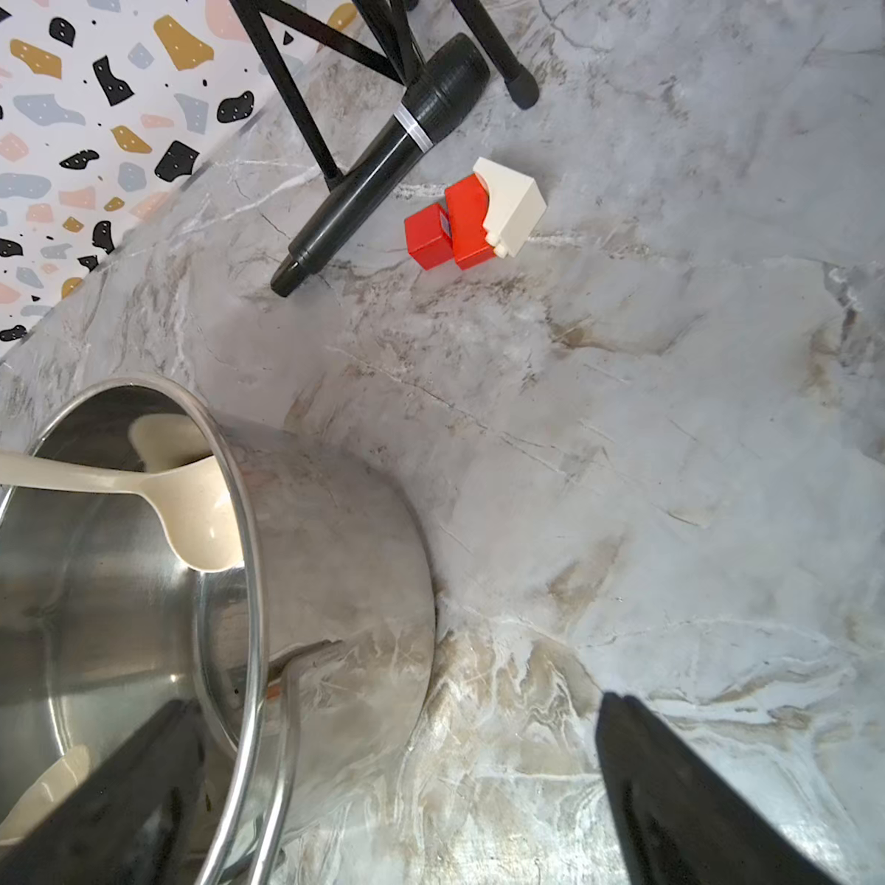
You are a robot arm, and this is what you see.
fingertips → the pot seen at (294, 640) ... 0.12 meters.
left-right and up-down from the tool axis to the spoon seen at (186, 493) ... Left 0.14 meters / down 0.08 meters.
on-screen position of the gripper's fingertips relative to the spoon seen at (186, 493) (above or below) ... Below.
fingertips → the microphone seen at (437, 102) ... 0.39 meters.
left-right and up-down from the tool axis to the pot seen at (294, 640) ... Left 0.05 meters / down 0.07 meters.
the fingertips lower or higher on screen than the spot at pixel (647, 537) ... Lower.
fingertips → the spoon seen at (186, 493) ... 0.26 meters.
